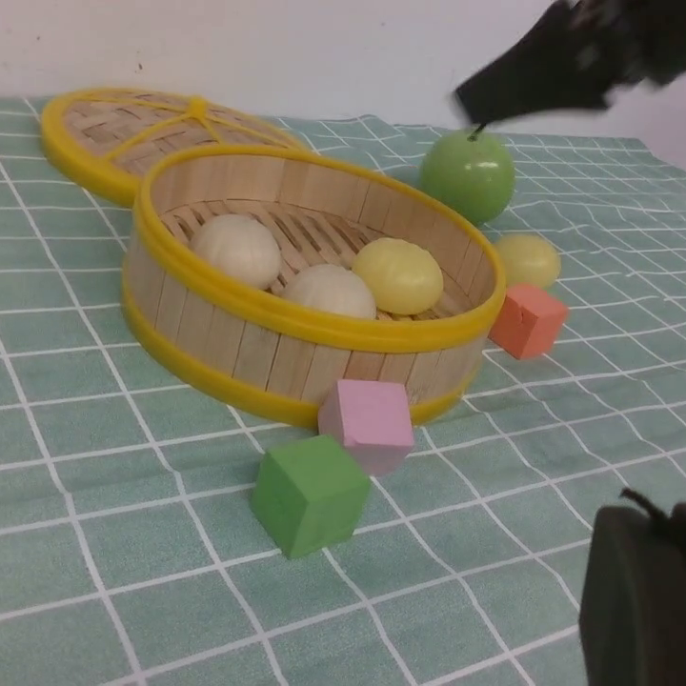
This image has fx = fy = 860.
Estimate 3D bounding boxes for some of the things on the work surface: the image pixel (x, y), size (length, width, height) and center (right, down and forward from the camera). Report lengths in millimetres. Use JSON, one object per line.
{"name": "green block", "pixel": [310, 495], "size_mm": [35, 35, 33], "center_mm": [-15, 68, 367]}

